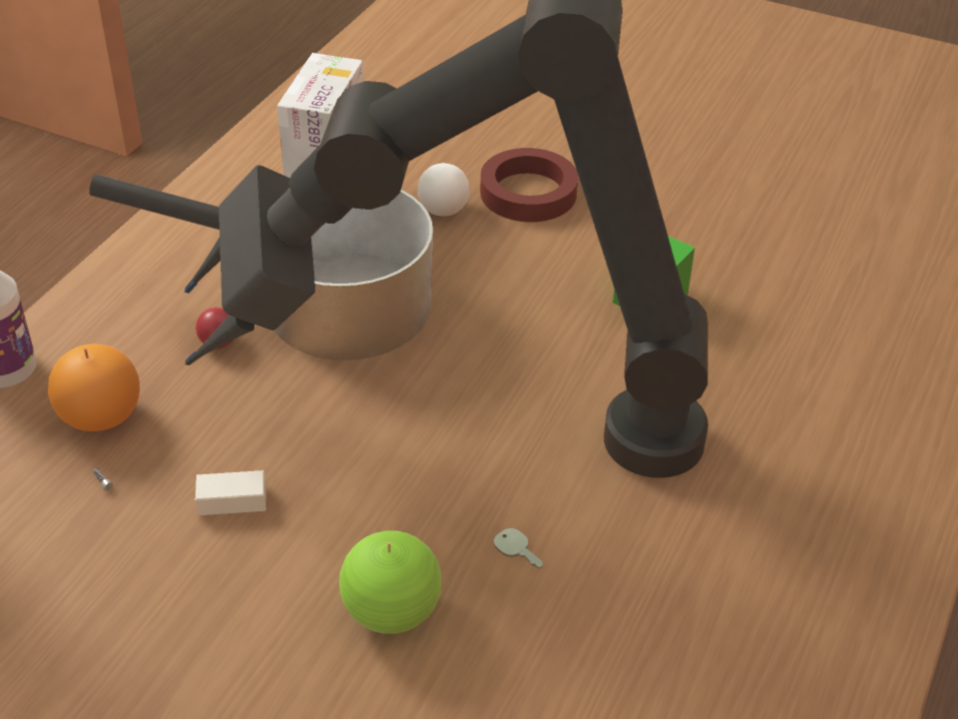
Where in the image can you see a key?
(515,545)

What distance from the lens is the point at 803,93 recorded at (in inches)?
67.83

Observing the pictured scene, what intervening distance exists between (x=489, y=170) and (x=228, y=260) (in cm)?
46.4

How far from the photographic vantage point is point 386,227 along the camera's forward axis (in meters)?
1.435

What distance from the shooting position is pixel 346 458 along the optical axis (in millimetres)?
1254

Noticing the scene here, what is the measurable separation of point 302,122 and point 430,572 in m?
0.534

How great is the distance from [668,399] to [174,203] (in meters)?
0.520

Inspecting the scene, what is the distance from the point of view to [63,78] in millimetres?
2588

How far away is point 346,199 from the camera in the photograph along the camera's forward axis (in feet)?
3.551

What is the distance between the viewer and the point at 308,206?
110.7cm

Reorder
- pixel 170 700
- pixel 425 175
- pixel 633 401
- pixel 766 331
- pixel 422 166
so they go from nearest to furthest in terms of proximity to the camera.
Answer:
pixel 170 700, pixel 633 401, pixel 766 331, pixel 425 175, pixel 422 166

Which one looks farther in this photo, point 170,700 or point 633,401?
point 633,401

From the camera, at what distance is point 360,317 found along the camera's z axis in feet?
4.313

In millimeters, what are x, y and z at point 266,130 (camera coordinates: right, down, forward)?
(-250, -269, 1643)

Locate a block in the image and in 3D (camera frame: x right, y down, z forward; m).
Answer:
(231,492), at (-0.212, 0.114, 1.193)

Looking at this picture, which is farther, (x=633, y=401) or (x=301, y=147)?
(x=301, y=147)

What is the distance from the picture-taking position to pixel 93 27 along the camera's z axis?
2471 millimetres

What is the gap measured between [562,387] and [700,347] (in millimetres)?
196

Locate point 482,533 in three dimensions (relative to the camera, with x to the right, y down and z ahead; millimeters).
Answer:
(3, 149, 1192)
